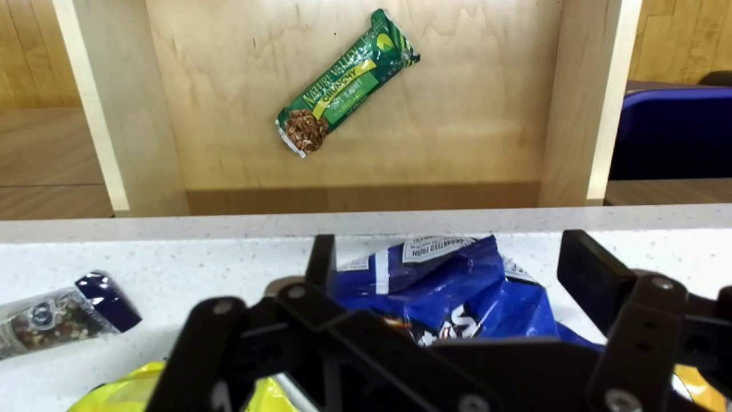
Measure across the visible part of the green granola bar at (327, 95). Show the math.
Actual span ~ 13.6 cm
Endpoints: (281, 137), (401, 31)
Span in pixels = sqrt((401 - 281)**2 + (137 - 31)**2) = 160 px
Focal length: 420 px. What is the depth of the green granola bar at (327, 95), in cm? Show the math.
Depth = focal length * actual span / span in pixels = 420 * 13.6 / 160 = 35.7 cm
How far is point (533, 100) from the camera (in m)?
0.368
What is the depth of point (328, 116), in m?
0.360
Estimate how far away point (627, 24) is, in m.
0.260
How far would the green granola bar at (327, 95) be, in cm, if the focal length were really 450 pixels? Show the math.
Depth = focal length * actual span / span in pixels = 450 * 13.6 / 160 = 38.2 cm
